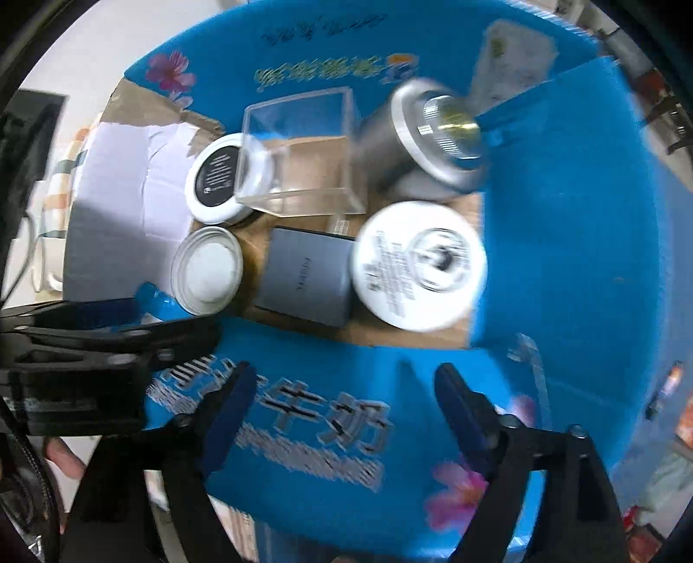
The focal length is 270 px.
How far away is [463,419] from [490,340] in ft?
0.266

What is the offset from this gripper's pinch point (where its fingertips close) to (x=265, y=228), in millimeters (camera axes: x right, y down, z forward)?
(-53, -80, 39)

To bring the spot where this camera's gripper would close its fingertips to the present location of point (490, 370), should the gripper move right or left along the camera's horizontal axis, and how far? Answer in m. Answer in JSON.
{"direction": "right", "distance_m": 0.082}

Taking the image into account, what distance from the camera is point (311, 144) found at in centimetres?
15.5

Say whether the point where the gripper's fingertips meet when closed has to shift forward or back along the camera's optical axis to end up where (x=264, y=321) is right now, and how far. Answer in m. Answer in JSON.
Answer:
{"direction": "forward", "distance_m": 0.042}

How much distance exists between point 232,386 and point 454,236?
10.7cm

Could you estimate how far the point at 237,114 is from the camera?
0.448ft

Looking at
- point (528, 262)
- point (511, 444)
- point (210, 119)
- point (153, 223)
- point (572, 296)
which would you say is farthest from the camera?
point (153, 223)

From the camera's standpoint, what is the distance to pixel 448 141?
7.9cm

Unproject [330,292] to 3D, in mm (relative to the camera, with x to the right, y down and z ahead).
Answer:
(-7, -1, 133)

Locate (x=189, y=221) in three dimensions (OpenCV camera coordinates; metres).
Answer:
(-0.122, -0.058, 0.181)

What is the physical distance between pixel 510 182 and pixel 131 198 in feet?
0.864

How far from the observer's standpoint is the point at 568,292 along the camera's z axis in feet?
0.302

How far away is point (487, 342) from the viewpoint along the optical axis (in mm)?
145

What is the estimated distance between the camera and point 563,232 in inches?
3.72

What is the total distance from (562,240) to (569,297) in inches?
1.09

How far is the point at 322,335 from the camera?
0.163 meters

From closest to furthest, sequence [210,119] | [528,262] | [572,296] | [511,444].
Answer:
[511,444], [572,296], [528,262], [210,119]

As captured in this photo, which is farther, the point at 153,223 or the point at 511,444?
the point at 153,223

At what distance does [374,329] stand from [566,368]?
0.362 ft

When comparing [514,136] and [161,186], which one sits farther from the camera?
[161,186]

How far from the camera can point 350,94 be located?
3.70 inches

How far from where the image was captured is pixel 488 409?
75 mm

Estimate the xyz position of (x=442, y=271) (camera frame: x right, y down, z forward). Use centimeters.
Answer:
(4.1, -0.9, 10.7)

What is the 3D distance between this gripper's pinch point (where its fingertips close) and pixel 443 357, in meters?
0.058

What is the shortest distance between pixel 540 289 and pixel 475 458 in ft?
0.300

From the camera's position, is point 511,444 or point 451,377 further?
point 451,377
